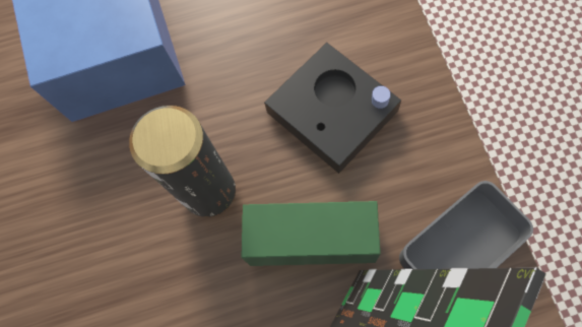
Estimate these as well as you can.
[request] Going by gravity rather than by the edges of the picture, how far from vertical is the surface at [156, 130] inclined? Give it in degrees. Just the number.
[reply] 90
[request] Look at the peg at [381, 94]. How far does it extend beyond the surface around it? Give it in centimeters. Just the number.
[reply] 1.3
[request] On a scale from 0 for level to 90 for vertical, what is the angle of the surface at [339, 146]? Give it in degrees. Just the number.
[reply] 0
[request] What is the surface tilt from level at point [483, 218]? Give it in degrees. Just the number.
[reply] 0
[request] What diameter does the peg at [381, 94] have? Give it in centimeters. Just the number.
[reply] 1.7
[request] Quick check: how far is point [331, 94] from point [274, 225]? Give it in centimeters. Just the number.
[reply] 15.7
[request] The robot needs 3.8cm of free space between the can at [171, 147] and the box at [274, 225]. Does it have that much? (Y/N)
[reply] N
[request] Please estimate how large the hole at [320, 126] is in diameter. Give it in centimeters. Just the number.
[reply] 0.9
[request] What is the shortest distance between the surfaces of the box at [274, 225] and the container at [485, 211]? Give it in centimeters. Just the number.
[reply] 2.2
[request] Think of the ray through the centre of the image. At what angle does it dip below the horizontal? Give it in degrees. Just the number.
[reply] 69
